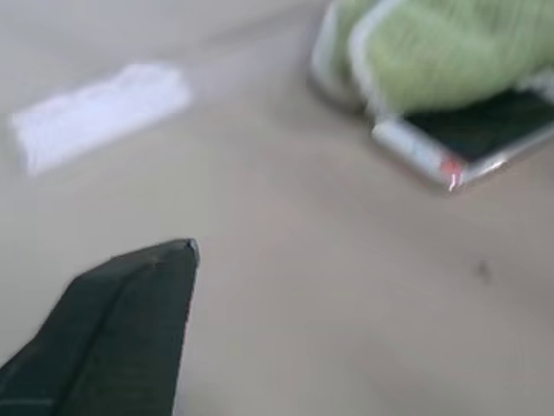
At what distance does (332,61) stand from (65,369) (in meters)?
0.271

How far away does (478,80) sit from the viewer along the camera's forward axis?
0.955 feet

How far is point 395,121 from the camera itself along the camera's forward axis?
299 millimetres

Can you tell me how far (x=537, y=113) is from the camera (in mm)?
303

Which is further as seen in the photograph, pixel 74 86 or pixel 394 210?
pixel 74 86

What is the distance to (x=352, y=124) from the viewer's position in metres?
0.301

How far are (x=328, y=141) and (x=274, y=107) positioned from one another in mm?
39

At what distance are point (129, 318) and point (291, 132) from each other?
0.228 meters

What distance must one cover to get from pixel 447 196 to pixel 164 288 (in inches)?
7.57

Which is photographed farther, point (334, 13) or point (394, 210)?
point (334, 13)

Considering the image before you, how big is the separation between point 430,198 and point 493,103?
0.290 ft

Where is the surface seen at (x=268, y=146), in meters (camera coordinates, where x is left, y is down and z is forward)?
(0.003, -0.029, 0.287)

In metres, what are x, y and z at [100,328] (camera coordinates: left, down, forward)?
(0.019, 0.013, 0.069)

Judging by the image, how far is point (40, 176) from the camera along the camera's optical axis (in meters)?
0.272

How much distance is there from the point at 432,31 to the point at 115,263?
9.79 inches

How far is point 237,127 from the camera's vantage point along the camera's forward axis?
0.299m

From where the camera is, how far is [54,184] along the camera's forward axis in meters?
0.268

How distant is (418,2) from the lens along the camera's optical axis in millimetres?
303

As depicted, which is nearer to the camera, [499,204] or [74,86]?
[499,204]

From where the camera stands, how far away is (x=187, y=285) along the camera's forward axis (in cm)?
10.2

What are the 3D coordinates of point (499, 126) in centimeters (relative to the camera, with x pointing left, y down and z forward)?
(-11.2, -4.2, 29.5)
